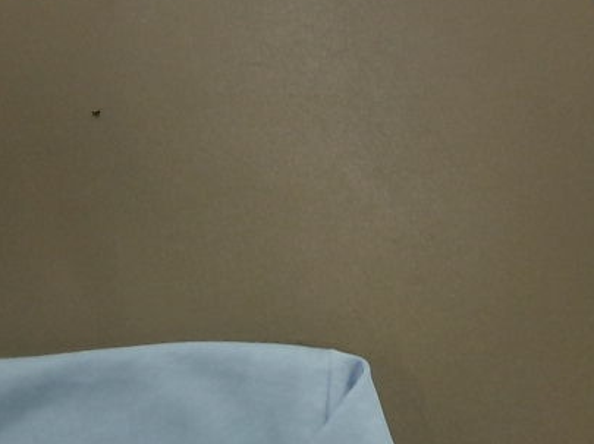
- the surface at (299,355) camera depth: 237 millimeters
- viewer distance to the surface at (484,440): 224 millimeters
- farthest of the surface at (377,296) and the surface at (349,22): The surface at (349,22)
- the surface at (50,107) depth estimate: 288 millimeters
- more remote of the surface at (390,176) and the surface at (9,18): The surface at (9,18)
